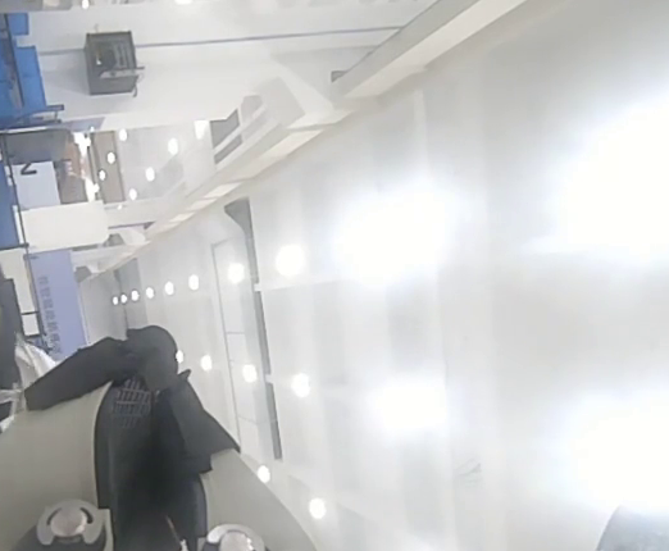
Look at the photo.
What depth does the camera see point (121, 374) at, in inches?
4.4 in
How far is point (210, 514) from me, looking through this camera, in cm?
9.2 cm
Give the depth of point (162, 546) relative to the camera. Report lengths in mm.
110 mm
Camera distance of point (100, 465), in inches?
3.7 in
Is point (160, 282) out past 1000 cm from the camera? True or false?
false
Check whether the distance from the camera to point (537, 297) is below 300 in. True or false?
true
